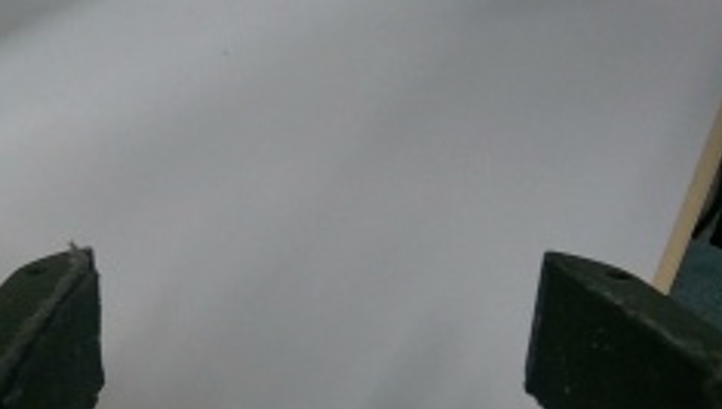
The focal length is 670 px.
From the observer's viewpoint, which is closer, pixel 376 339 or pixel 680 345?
pixel 680 345

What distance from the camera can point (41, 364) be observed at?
69mm

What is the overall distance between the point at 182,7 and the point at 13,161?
98 millimetres

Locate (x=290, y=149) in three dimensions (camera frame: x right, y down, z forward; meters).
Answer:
(-0.024, -0.018, 0.219)

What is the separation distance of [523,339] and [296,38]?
0.143 meters

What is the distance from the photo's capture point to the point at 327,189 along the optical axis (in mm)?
208

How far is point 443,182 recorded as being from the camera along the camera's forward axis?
21.2 cm

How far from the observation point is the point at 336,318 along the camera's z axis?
178mm

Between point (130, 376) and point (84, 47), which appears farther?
point (84, 47)

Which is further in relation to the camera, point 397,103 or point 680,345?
point 397,103

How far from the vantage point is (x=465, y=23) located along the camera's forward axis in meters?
0.267

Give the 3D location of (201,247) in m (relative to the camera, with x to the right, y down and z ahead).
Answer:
(-0.047, 0.013, 0.190)

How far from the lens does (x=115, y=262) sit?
0.606ft

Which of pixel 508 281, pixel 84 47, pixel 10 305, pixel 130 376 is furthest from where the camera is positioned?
pixel 84 47

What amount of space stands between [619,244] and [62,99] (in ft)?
0.616

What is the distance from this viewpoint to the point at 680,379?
0.079 meters

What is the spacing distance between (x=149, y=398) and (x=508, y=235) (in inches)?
4.33

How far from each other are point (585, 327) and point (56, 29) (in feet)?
0.784

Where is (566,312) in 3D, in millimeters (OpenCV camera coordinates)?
(28, 15, 98)

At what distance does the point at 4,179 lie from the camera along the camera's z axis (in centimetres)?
20.4

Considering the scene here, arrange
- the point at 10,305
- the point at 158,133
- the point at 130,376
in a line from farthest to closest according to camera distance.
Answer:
the point at 158,133 > the point at 130,376 > the point at 10,305

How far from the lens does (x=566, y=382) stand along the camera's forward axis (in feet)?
0.321

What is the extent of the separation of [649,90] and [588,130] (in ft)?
0.102
